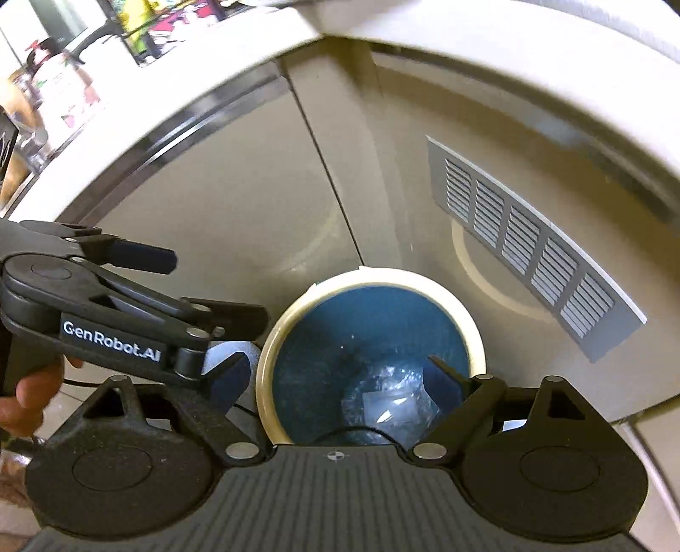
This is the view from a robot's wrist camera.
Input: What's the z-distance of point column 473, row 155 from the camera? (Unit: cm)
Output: I'd estimate 21.5 cm.
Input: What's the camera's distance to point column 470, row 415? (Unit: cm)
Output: Close to 7.0 cm.
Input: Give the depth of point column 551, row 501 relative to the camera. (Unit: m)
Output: Somewhere near 0.036 m.
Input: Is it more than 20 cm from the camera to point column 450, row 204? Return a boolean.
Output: true
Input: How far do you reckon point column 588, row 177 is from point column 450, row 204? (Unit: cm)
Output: Around 17.3 cm, point to point.
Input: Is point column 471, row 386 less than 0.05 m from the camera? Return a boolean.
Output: false
